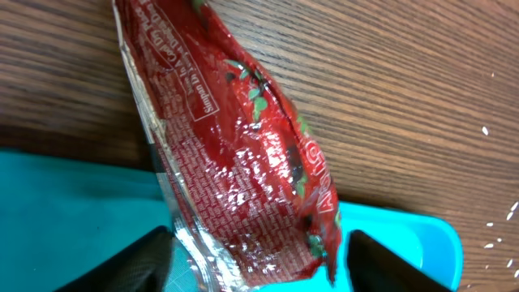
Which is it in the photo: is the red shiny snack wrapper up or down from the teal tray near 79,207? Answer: up
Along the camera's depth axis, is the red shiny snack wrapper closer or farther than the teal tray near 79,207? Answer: closer
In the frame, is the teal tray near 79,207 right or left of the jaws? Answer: left
